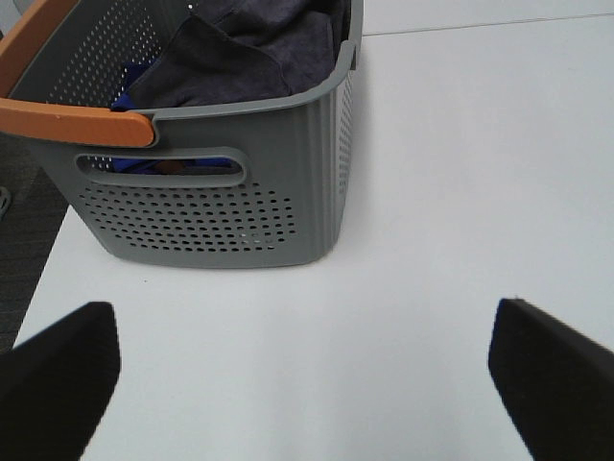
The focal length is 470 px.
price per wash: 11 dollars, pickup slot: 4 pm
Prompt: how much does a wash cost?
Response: a wash costs 11 dollars.

Prompt: Kindly provide the distance between the white counter seen at <451, 192> and the spot seen at <72, 119>. No need to be exact.
Response: 0.34 metres

Prompt: Could you check which is nearer to the camera, the white counter seen at <451, 192> or pixel <275, 309>?
Response: pixel <275, 309>

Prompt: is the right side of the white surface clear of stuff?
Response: yes, it's clear

Prompt: From this vantage point, how far off is pixel <171, 370>? No need to be exact.
Response: 0.38 metres

Prompt: Which has more distance from the camera: the spot seen at <72, 119> or the grey perforated plastic basket seen at <216, 216>?
Response: the grey perforated plastic basket

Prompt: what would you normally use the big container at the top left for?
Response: it's normally used for holding or carrying things like laundry.

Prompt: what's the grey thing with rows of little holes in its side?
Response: a plastic basket

